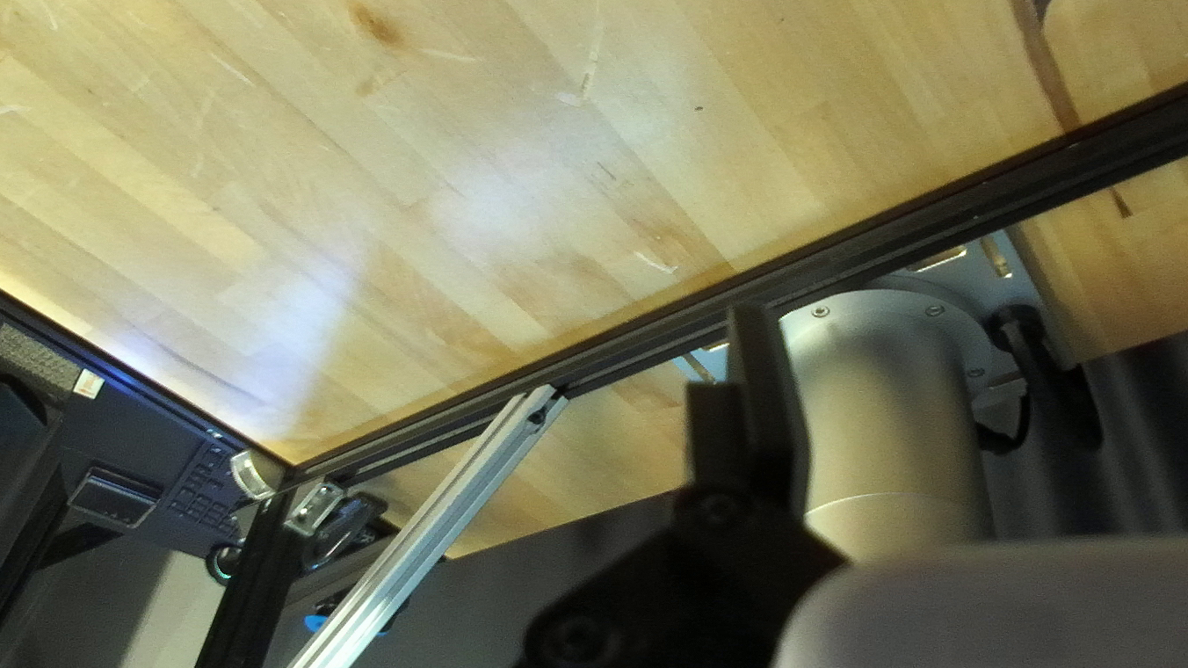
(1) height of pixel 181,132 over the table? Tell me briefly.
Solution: Its height is 0.0cm.
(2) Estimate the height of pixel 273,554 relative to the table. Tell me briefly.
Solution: Its height is 6.5cm.
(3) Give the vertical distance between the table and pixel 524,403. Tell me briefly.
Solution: It's 2.6cm up.
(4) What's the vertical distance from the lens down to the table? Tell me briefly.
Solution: It's 32.9cm up.
